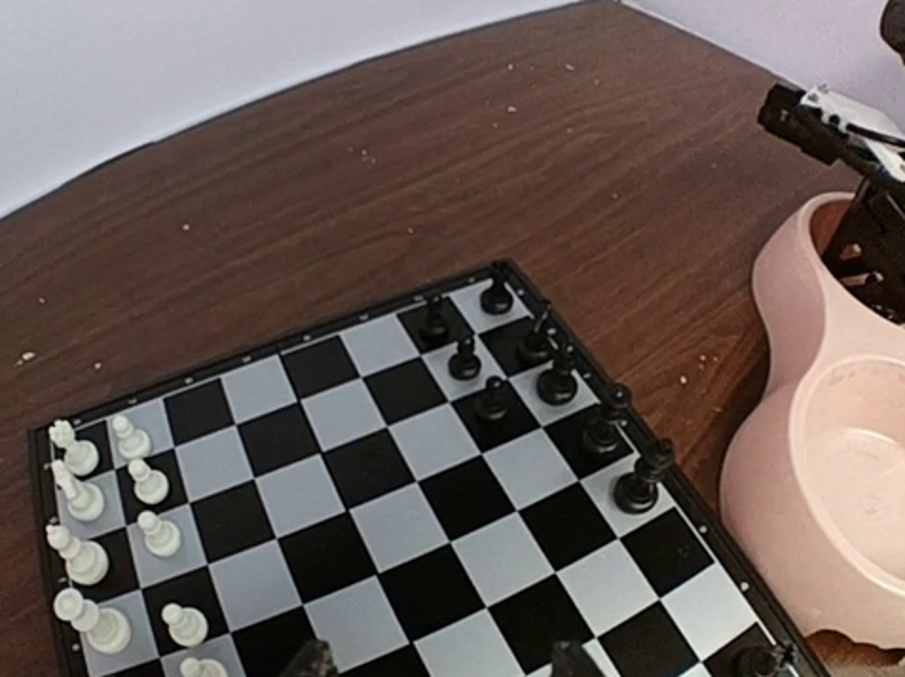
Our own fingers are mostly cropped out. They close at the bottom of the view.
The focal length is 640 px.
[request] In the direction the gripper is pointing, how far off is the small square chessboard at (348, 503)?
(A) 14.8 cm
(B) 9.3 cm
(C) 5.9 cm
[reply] (A)
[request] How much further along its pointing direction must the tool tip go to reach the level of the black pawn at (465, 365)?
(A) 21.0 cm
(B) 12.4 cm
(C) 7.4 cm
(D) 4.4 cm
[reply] (A)
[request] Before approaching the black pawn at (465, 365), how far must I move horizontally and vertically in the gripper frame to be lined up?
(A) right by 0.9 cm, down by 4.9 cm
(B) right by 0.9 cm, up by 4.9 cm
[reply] (A)
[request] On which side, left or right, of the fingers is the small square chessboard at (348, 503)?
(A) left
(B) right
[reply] (A)
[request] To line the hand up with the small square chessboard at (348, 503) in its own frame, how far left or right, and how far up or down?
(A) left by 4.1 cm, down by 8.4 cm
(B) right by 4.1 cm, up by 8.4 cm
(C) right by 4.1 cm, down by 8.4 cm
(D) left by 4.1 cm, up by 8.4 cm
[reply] (A)
